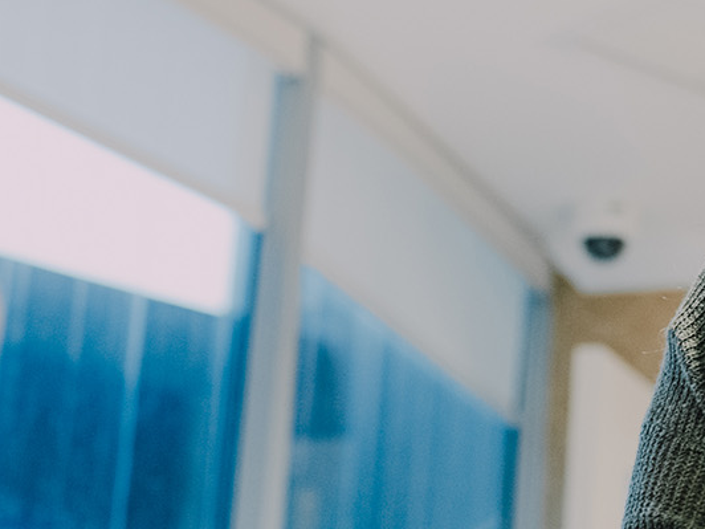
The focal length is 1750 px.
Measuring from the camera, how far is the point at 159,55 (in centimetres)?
424

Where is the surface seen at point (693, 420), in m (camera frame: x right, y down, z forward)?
(0.24, 0.11, 1.21)

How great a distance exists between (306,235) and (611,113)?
1006 mm

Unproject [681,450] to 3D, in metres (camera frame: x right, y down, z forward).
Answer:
(0.23, 0.13, 1.19)

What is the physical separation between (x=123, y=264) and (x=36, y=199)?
0.36 m

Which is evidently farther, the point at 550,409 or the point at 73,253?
the point at 550,409

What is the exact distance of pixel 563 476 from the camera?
19.9ft

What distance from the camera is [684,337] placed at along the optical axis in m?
1.24

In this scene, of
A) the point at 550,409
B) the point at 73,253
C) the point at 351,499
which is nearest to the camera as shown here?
the point at 73,253

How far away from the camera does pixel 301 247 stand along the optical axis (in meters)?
4.59

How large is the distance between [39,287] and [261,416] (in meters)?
0.89

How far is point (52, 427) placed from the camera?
376 cm

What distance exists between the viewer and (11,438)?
3611 mm

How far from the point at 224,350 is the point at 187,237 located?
1.01 feet

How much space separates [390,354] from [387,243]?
334 millimetres

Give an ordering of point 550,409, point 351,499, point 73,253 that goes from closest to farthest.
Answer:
point 73,253
point 351,499
point 550,409

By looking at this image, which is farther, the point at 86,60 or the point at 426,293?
the point at 426,293

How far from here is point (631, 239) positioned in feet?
19.3

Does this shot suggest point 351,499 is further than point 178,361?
Yes

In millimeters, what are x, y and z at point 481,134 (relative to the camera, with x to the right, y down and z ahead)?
(395, -395, 5313)

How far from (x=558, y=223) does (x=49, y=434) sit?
8.61 ft

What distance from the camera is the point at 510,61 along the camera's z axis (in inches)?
188

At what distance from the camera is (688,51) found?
458 cm
